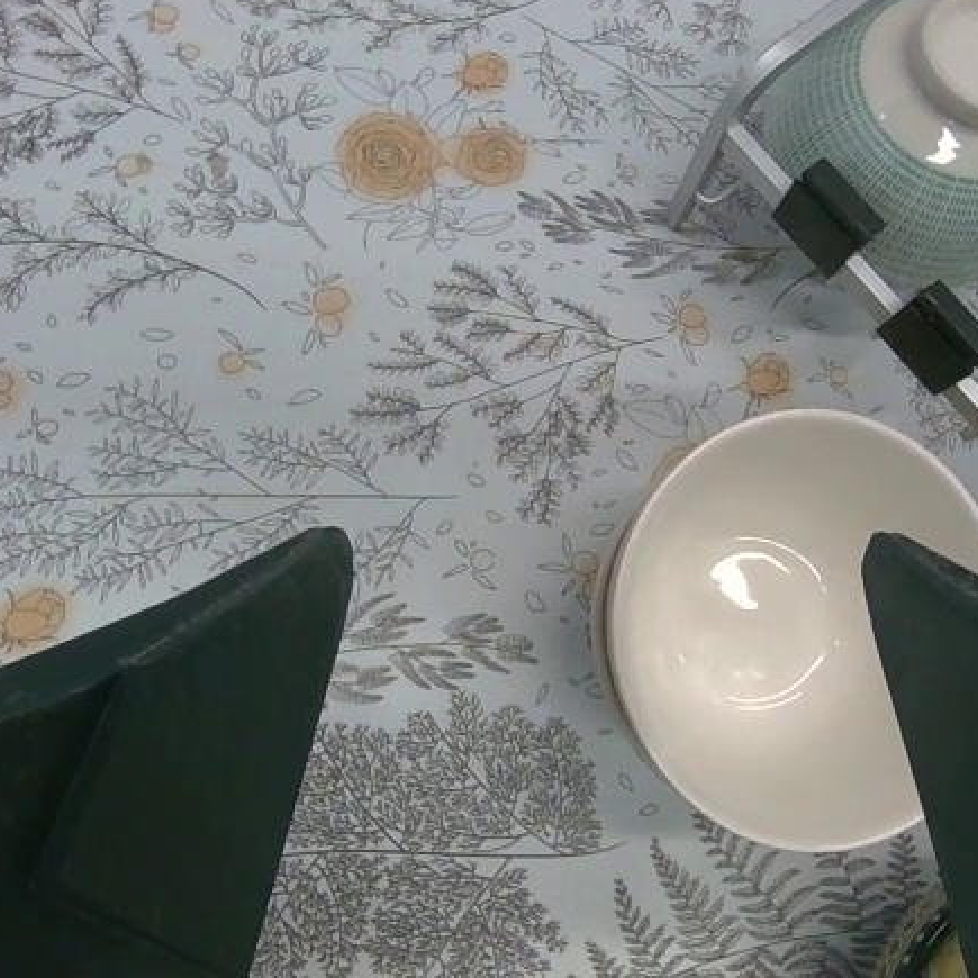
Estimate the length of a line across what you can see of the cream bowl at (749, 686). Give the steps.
Actual size ~ 11.3 cm
Opposite edges: (716, 818), (862, 419)
Size in pixels = sqrt((862 - 716)**2 + (818 - 419)**2) = 425 px
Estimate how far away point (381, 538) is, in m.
0.312
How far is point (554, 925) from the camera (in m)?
0.290
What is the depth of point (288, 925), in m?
0.278
